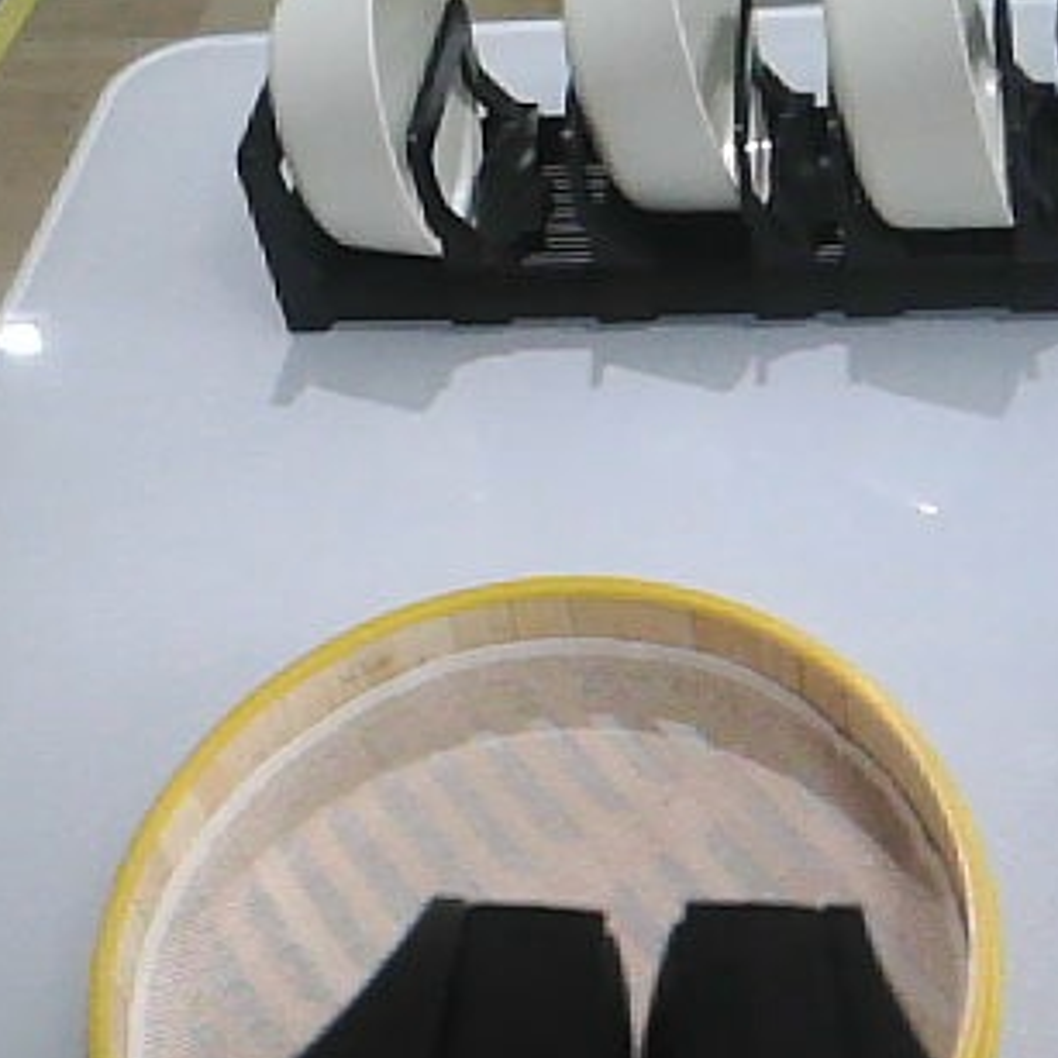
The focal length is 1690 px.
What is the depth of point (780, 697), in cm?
47.9
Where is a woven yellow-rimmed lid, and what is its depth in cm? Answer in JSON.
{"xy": [628, 749], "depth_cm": 49.0}
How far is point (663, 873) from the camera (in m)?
0.46
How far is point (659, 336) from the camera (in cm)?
63.9
